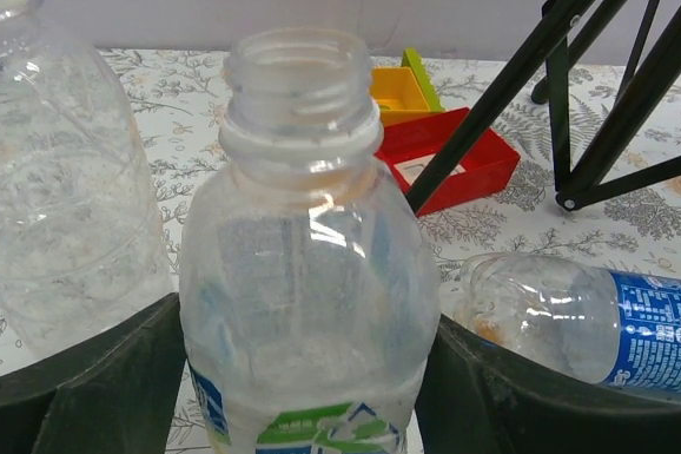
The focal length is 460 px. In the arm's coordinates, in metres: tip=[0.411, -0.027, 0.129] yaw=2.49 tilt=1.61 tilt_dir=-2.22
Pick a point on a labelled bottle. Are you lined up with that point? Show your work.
Labelled bottle: pixel (603, 327)
Where the gripper would land if lowered vertically: (295, 305)
Error right in the image: about 0.148 m
Error up in the image: about 0.031 m (measured in the arm's xy plane; from this camera angle, the point appears below the landing spot)
Image right, in the arm's axes = (cos(yaw), sin(yaw)) = (cos(2.49), sin(2.49)) = (-0.795, 0.606)
Image up, in the arm's axes = (-sin(yaw), cos(yaw)) = (-0.606, -0.795)
Move = error right * image right + error up * image up = 0.148 * (-0.795, 0.606) + 0.031 * (-0.606, -0.795) = (-0.136, 0.065) m
New position = tip + move = (0.411, -0.027) + (-0.136, 0.065) = (0.275, 0.038) m
Length of the move = sqrt((-0.136)^2 + 0.065^2) = 0.151 m
Lined up (within 0.02 m)? 0.151 >= 0.02, so no
